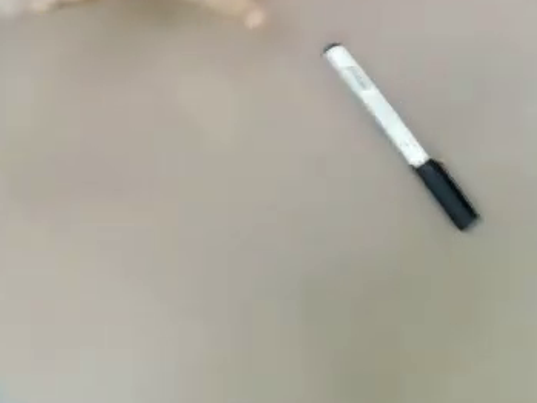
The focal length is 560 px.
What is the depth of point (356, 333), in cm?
36.9
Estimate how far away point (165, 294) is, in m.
0.377
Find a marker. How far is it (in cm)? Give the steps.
Pixel: (434, 176)
Edges: (332, 45), (472, 225)
Size in the image = √((472 - 332)² + (225 - 45)²) = 228 px
True size ≈ 13.9 cm
Distance from the camera = focal length · true size / size in the image = 560 · 13.9 / 228 = 34.1 cm
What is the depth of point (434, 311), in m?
0.359
